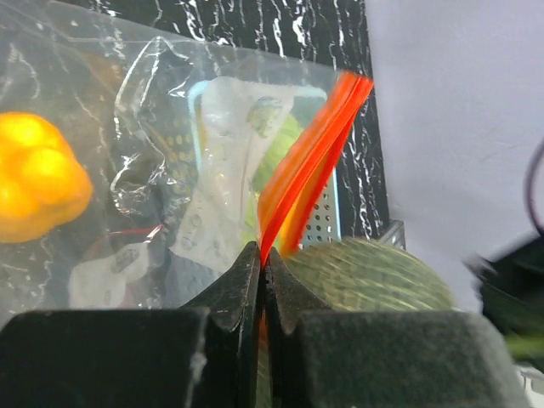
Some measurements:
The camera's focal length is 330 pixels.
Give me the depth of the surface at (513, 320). 7.0 inches
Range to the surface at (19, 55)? 9.8 inches
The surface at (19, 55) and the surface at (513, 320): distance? 14.6 inches
